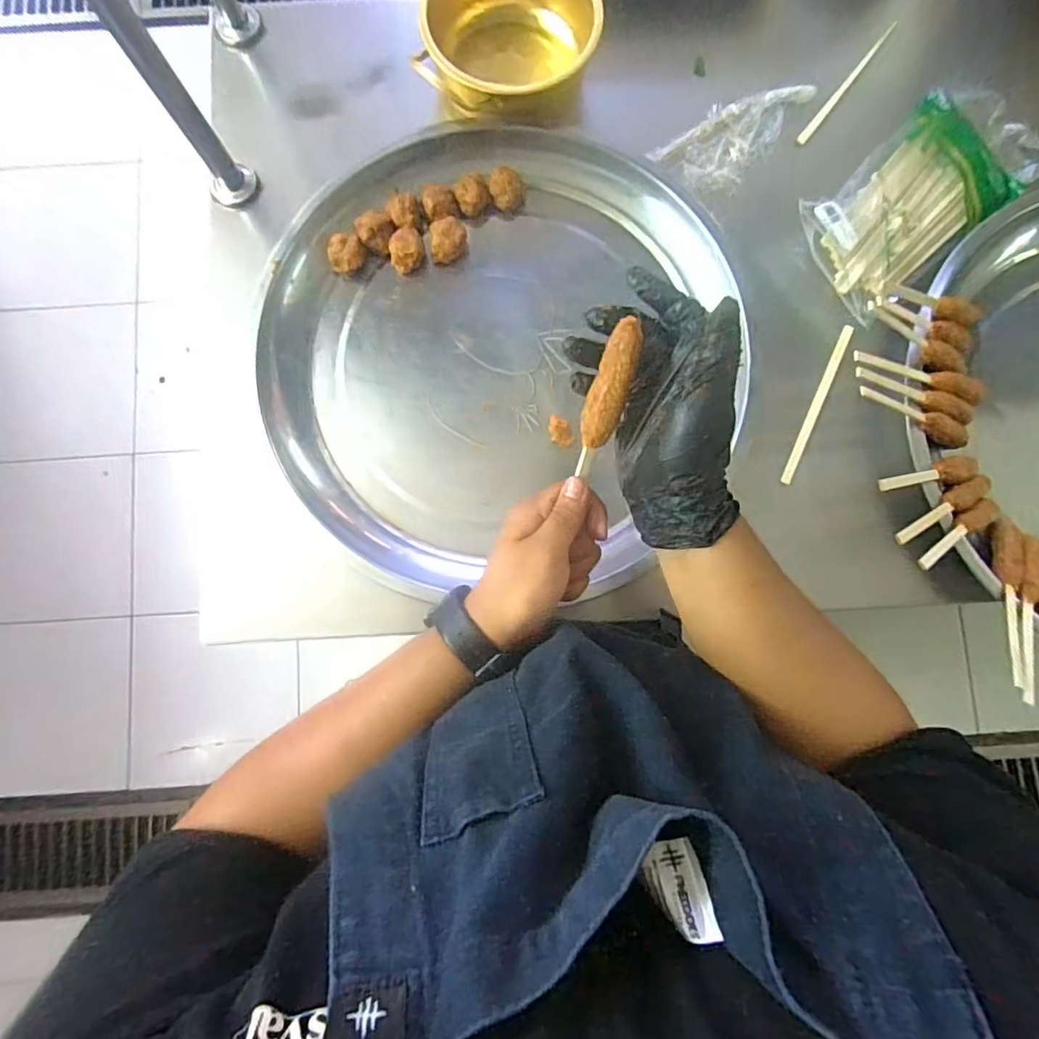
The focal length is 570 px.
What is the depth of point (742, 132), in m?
0.601
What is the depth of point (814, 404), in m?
0.571
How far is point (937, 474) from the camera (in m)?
0.509
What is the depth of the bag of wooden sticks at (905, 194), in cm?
58.5
